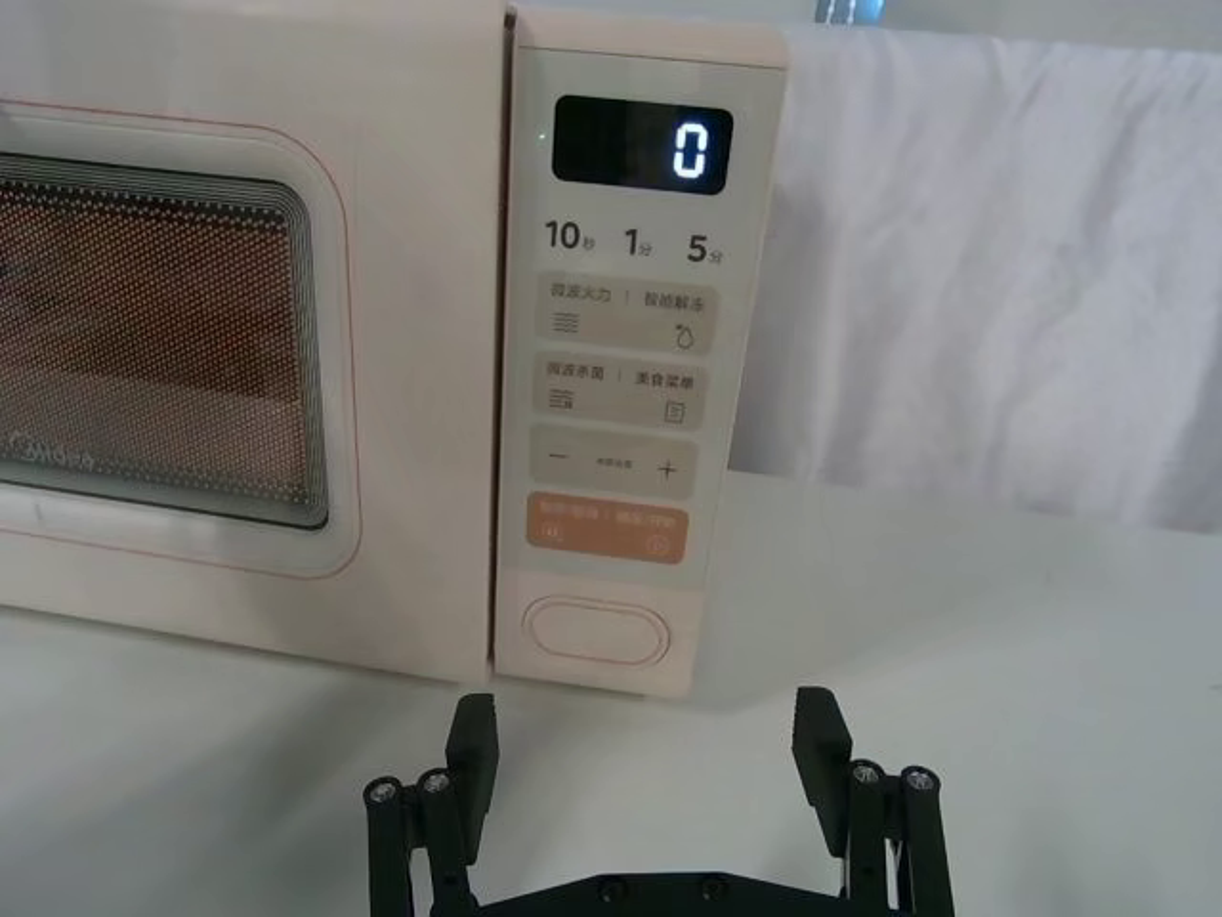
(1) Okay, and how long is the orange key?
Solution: 0.059 metres
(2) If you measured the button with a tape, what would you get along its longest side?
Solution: 0.058 metres
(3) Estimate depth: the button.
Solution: 0.295 metres
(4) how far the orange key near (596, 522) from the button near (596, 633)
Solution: 0.049 metres
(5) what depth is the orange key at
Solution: 0.275 metres
